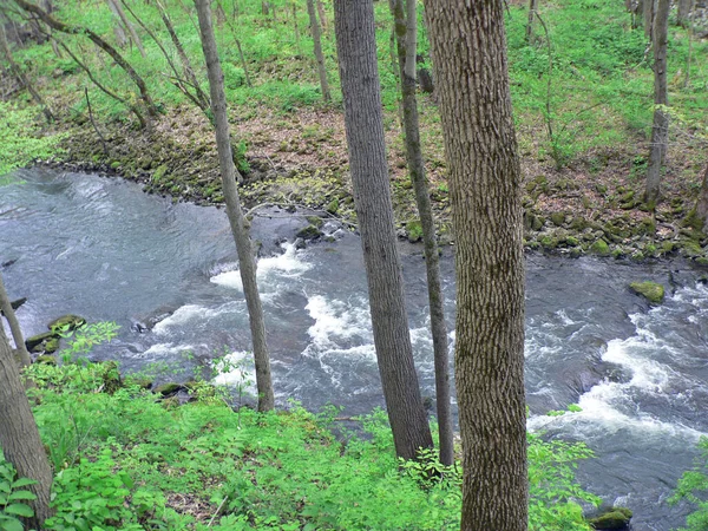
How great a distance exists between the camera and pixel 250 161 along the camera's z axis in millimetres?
18859

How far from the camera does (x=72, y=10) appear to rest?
23.8 metres

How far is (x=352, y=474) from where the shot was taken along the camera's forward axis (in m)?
5.36

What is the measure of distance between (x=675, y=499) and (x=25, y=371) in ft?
22.9

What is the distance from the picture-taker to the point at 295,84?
78.5 ft

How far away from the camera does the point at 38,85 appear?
3106 centimetres

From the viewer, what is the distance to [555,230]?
14180 millimetres

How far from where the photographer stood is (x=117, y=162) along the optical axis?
21.2 m

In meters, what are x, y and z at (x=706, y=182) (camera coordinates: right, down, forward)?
(8.25, -1.95, 13.21)

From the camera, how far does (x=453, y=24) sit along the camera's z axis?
2.93m

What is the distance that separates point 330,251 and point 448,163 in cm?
1150

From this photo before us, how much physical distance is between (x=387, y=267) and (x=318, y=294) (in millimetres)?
7221

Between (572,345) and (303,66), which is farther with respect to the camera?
(303,66)

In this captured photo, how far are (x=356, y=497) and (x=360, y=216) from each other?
105 inches

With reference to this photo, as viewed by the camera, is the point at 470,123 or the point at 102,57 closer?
the point at 470,123

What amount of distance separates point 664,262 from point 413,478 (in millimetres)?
10164

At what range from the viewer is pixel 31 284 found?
1391 cm

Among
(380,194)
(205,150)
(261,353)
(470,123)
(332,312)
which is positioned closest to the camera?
(470,123)

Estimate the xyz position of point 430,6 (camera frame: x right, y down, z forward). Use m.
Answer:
(0.40, -1.38, 3.00)

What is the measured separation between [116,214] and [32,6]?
24.4 feet

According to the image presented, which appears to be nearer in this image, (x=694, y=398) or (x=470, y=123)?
(x=470, y=123)

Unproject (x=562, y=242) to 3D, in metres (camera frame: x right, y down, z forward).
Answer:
(5.11, -0.56, 13.85)

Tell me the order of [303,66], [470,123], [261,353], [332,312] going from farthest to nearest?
1. [303,66]
2. [332,312]
3. [261,353]
4. [470,123]
